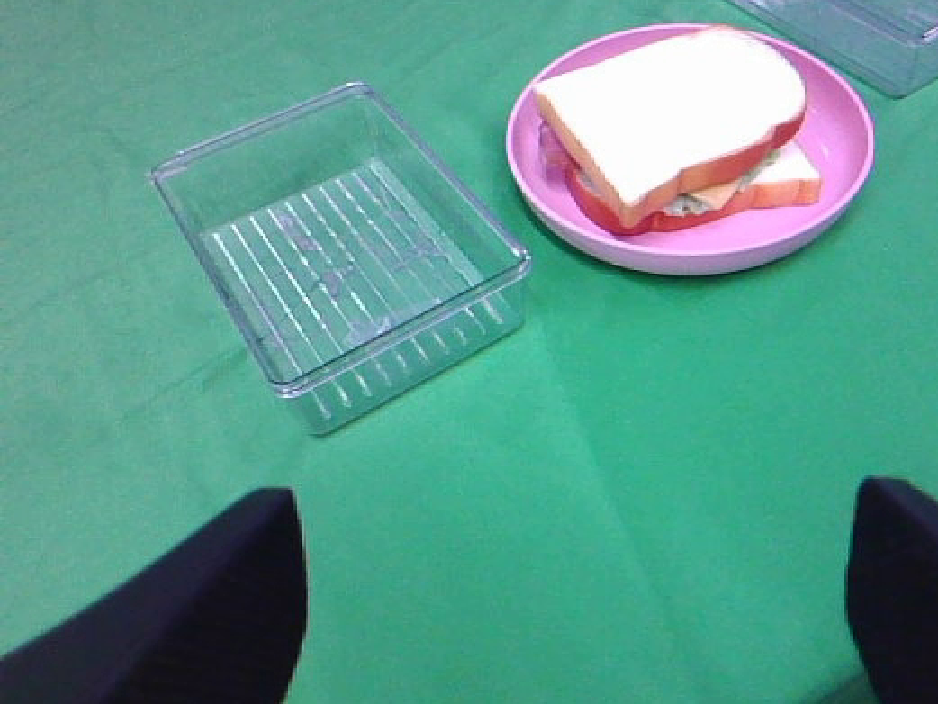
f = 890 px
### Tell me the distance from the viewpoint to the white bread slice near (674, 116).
That's 19.2 in.

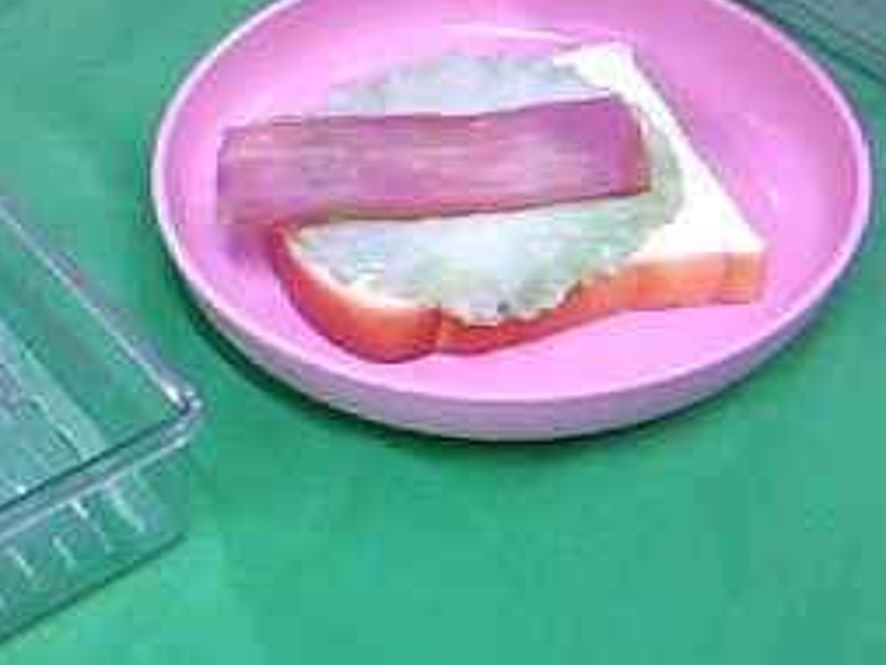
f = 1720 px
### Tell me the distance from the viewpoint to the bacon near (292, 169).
That's 19.9 in.

